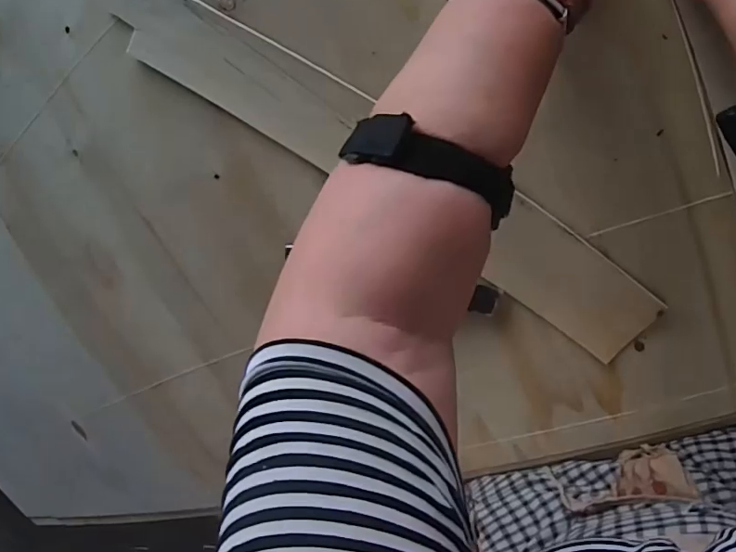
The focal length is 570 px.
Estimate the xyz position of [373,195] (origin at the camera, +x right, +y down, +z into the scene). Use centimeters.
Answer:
(0.2, -3.4, 24.6)

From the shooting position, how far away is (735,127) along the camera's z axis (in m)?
0.272

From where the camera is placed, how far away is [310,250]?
256mm

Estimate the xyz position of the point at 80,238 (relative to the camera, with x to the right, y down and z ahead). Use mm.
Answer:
(-373, -52, 666)

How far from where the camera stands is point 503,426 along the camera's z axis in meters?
0.593

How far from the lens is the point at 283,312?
25.3 centimetres

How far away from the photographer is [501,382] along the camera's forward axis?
56.3 centimetres

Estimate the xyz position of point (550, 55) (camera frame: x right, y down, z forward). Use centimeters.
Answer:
(8.8, -11.6, 27.0)

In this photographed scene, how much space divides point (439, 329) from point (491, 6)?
0.533 feet

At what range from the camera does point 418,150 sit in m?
0.254

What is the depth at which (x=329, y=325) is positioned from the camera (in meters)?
0.235

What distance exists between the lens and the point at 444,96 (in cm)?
25.0

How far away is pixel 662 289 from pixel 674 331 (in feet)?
0.160

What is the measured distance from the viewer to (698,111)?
36.5 cm
